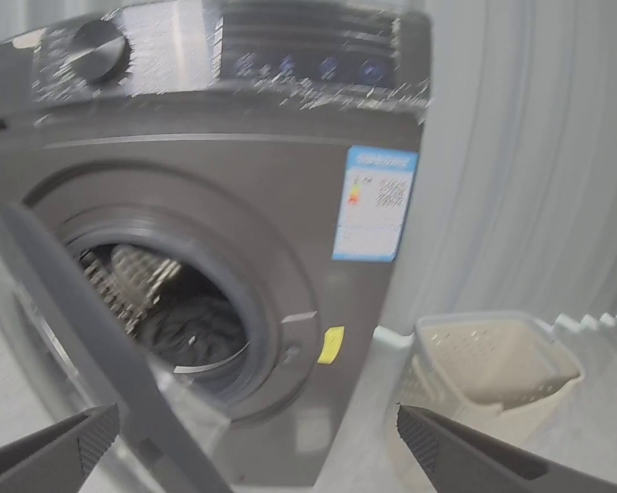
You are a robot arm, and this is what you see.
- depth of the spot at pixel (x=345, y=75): 231 mm
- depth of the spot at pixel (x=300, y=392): 400 mm
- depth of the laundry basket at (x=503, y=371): 749 mm
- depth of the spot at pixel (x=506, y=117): 806 mm
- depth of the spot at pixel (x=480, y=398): 793 mm
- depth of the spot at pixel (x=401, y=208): 294 mm
